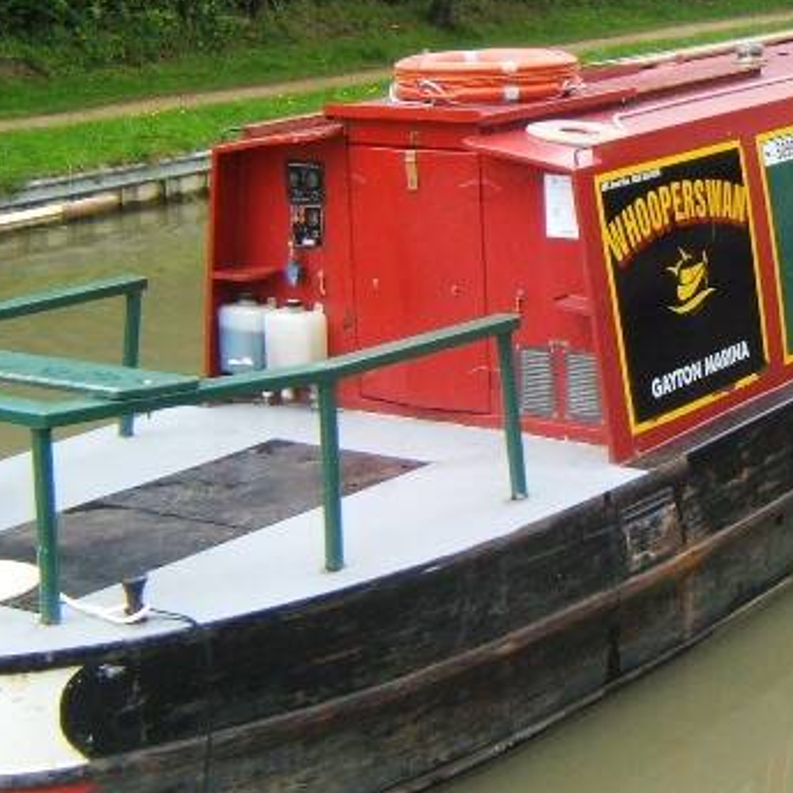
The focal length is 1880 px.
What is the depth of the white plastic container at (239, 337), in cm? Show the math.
Edges: (240, 300), (240, 373)
True size: about 26.0 cm
Size in pixels = 373 - 300 = 73 px
Depth = focal length * true size / size in pixels = 1880 * 26.0 / 73 = 669.6 cm
